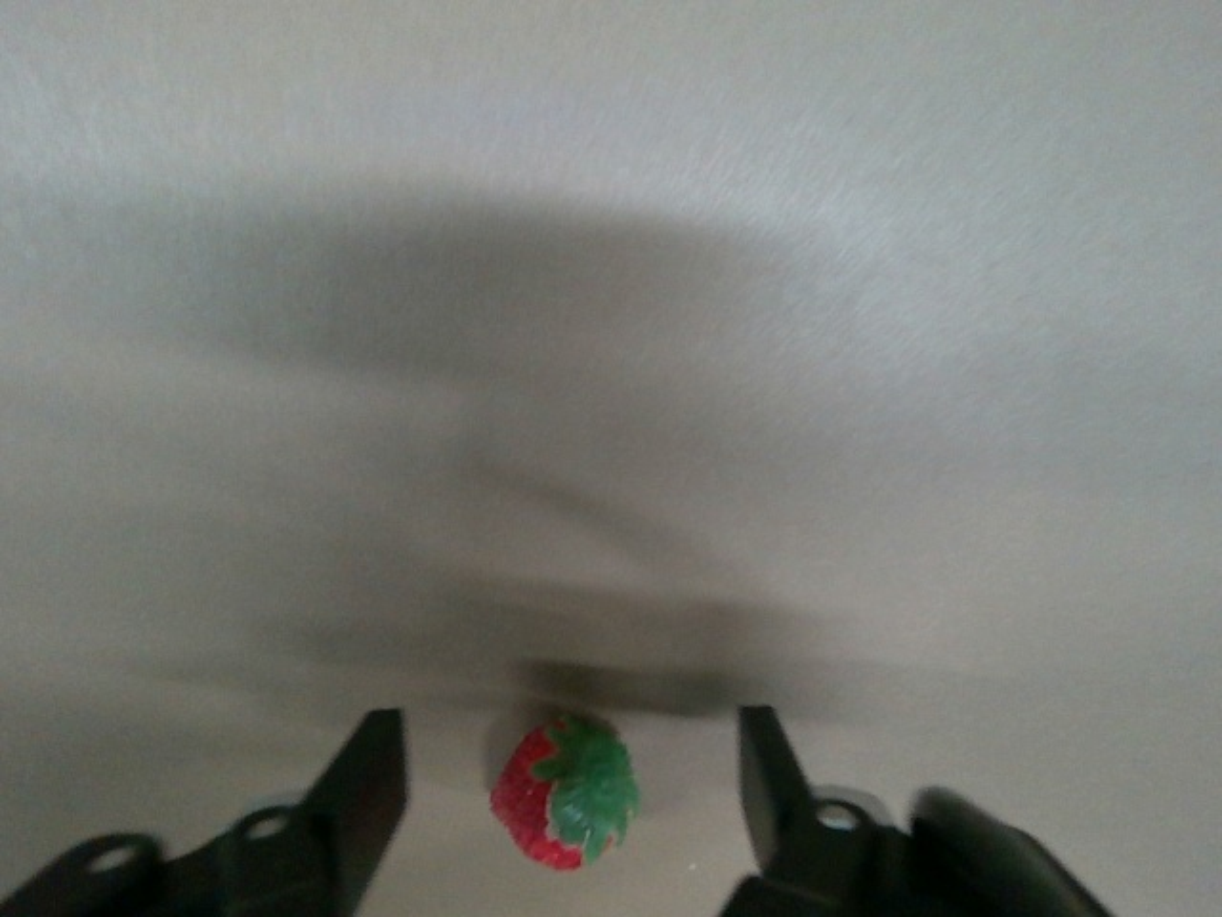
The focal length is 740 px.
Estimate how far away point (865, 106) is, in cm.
14.4
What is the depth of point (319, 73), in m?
0.15
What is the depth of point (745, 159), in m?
0.15
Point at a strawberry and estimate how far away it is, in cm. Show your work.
Location: (566, 797)
Endpoints: (511, 833), (626, 751)
Apparent span = √((626 − 511)² + (833 − 751)²) = 141 px
Physical span ≈ 3.1 cm
Depth = focal length × physical span ÷ apparent span = 740 × 3.1 ÷ 141 = 16.3 cm
